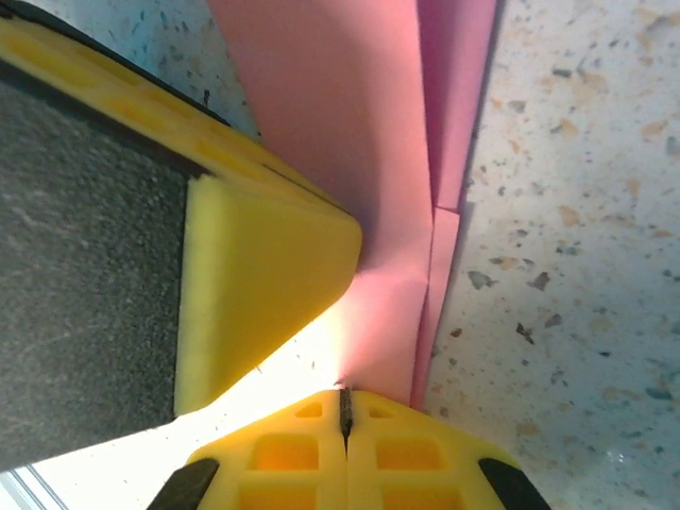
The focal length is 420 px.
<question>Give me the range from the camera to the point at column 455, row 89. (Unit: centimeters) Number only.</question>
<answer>6.6</answer>
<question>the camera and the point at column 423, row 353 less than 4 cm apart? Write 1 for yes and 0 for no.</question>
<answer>0</answer>
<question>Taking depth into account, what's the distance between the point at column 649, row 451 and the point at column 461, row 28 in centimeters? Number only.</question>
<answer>7.4</answer>
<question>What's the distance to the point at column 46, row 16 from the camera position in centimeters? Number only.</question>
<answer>7.3</answer>
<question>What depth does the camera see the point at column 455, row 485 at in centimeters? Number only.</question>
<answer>5.7</answer>
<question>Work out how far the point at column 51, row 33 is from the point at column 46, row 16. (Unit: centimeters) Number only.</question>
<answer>0.9</answer>
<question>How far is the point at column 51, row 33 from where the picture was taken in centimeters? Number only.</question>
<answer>6.8</answer>
